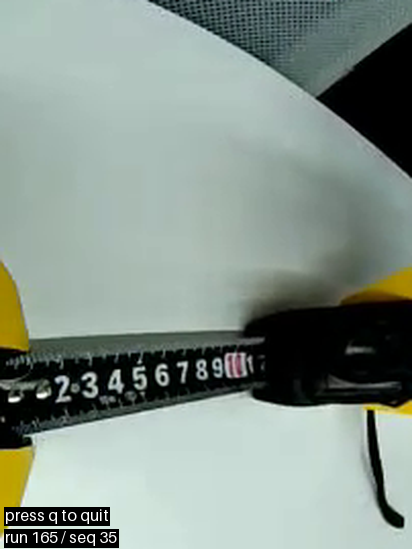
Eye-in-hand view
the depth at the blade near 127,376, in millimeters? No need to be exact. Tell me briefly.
The distance from the camera to the blade near 127,376 is 142 mm.
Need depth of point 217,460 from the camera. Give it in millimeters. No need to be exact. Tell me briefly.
Measured from the camera, point 217,460 is 176 mm away.
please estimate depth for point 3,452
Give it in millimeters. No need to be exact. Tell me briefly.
The distance between the lens and point 3,452 is 85 mm.
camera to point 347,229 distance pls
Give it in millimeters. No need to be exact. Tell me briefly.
Measured from the camera, point 347,229 is 306 mm away.
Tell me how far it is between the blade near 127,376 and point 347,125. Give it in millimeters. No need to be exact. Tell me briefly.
As the crow flies, the blade near 127,376 to point 347,125 is 307 mm.
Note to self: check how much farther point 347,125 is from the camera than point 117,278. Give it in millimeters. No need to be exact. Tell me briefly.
From the viewpoint, point 347,125 is farther than point 117,278 by approximately 190 mm.
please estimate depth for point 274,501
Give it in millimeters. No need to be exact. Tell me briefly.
Measured from the camera, point 274,501 is 195 mm away.
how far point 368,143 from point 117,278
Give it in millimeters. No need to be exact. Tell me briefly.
The distance from point 368,143 to point 117,278 is 313 mm.
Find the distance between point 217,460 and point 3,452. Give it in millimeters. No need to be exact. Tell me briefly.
The 3D distance between point 217,460 and point 3,452 comes to 113 mm.
